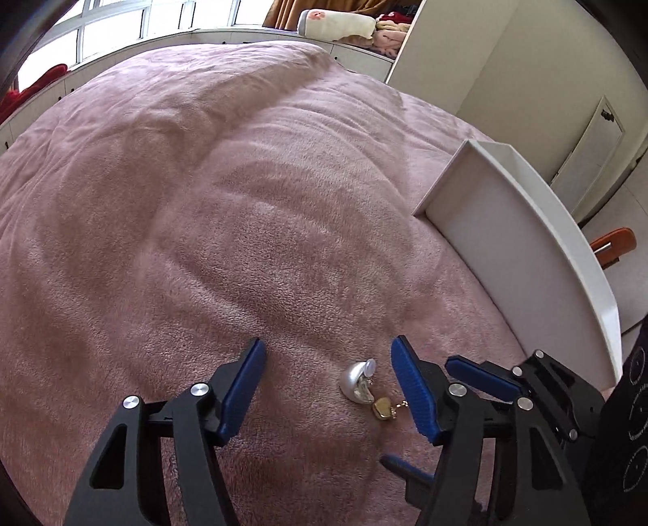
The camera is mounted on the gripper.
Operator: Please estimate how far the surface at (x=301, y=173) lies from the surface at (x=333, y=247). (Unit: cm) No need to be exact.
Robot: 7 centimeters
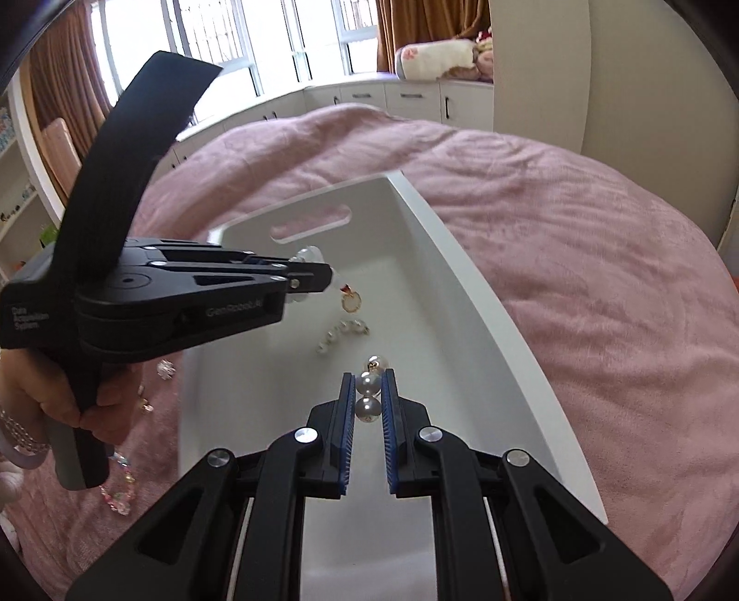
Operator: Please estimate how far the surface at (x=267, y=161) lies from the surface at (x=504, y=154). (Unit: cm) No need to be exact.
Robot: 46 centimeters
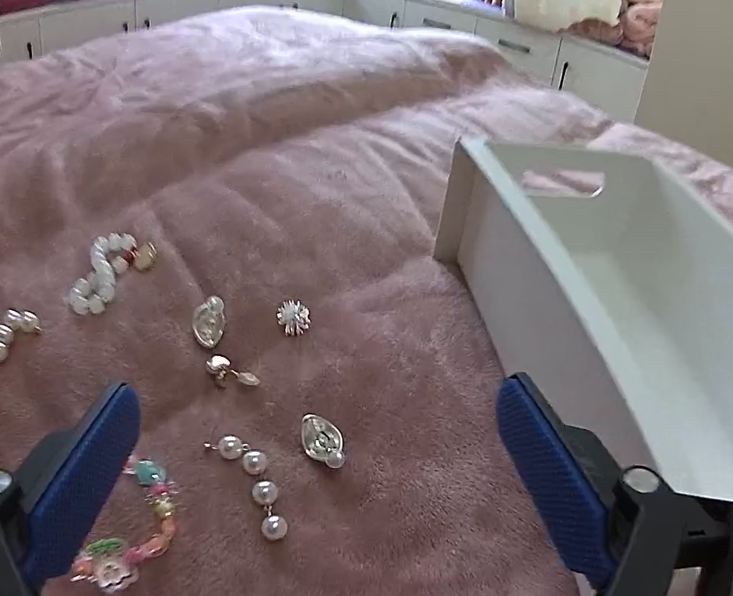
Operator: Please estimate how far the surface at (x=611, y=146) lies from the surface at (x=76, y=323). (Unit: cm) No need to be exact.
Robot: 69 centimeters
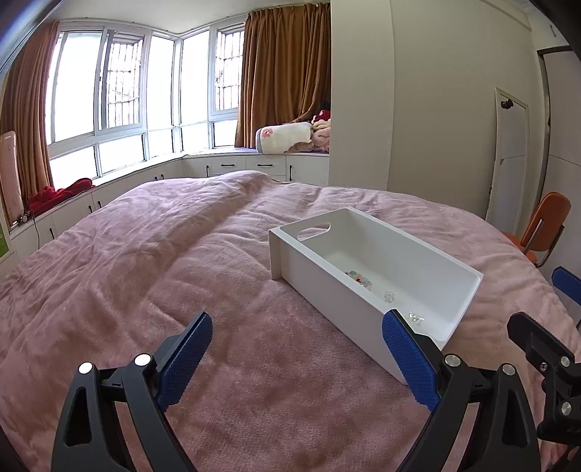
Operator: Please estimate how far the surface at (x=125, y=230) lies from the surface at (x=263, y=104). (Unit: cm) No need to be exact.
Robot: 192 centimeters
